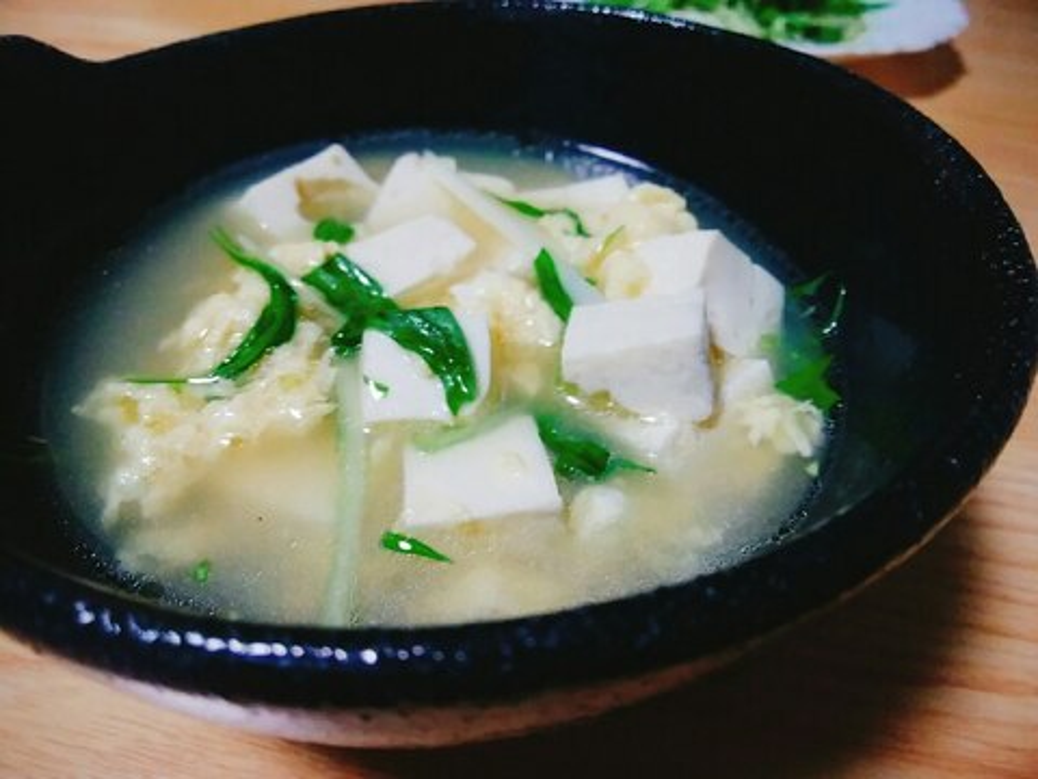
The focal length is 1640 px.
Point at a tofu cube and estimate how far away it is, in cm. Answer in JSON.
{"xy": [719, 282], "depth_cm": 26.6}
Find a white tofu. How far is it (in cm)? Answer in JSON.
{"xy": [481, 479], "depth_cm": 24.5}
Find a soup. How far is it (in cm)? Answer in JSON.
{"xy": [442, 390], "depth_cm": 25.9}
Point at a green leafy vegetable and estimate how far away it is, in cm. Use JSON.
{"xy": [347, 496], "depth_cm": 25.0}
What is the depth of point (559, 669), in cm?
17.9
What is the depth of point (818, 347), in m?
0.272
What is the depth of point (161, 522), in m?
0.246
